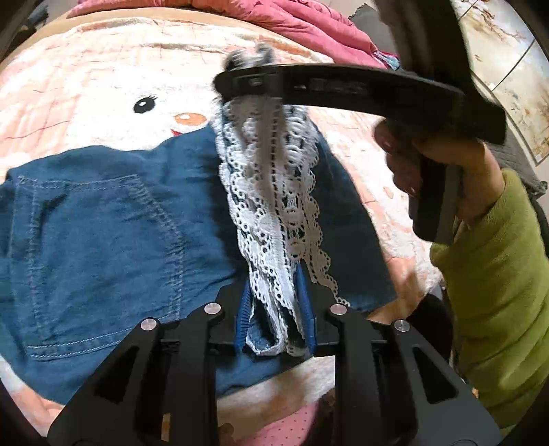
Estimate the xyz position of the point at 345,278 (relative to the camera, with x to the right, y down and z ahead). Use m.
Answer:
(0.059, 0.050, 0.164)

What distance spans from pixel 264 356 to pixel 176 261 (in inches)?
3.21

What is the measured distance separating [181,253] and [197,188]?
50mm

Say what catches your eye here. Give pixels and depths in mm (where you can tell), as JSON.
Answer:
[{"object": "blue denim pants", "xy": [102, 233], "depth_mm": 99}, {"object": "bear-print blanket", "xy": [85, 85]}]

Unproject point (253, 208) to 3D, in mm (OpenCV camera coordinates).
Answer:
(-12, -6, 119)

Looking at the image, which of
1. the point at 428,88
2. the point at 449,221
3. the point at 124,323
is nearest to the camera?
the point at 428,88

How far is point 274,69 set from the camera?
3.19 inches

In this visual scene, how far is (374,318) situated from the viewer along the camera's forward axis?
184 mm

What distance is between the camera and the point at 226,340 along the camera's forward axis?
0.210 feet

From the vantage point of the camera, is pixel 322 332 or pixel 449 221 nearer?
pixel 322 332

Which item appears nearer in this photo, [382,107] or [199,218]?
[382,107]

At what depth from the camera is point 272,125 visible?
0.384ft

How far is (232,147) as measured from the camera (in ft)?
0.43

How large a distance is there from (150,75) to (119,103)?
7.5 centimetres

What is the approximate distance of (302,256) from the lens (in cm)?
12.4

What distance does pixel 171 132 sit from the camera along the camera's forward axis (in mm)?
177

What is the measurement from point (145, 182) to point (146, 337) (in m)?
0.10

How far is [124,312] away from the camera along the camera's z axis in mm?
89
